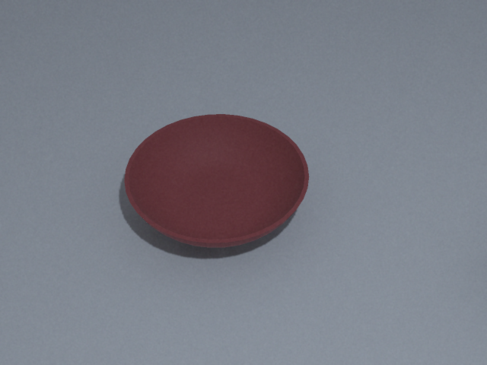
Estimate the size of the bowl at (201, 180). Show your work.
True size ≈ 12.7 cm
Edge pixels: (124, 180), (308, 180)
Apparent size = 308 - 124 = 184 px
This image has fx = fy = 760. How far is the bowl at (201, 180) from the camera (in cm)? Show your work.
Distance from the camera = focal length × true size / apparent size = 760 × 12.7 / 184 = 52.5 cm
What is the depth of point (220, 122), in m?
0.571
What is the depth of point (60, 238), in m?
0.527
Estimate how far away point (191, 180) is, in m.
0.562
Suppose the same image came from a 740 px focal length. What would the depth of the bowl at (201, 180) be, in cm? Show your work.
Distance from the camera = focal length × true size / apparent size = 740 × 12.7 / 184 = 51.1 cm
